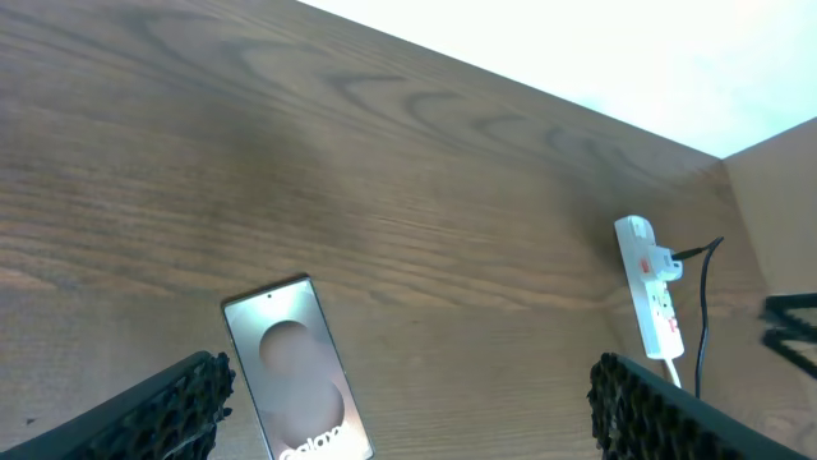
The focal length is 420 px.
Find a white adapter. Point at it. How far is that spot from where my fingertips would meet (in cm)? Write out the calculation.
Where the fingertips would meet: pixel (407, 377), depth ≈ 9.5 cm
White adapter: pixel (651, 267), depth ≈ 56.3 cm
Forward = object depth - fingertip depth = 56.3 - 9.5 = 46.8 cm
Right of the fingertips ≈ 32.9 cm
Down from the fingertips ≈ 1.7 cm
Distance = sqrt(forward^2 + right^2 + down^2) = sqrt(46.8^2 + 32.9^2 + 1.7^2) = 57.2 cm
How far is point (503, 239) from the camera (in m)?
0.514
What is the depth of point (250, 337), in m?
0.335
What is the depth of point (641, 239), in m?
0.604
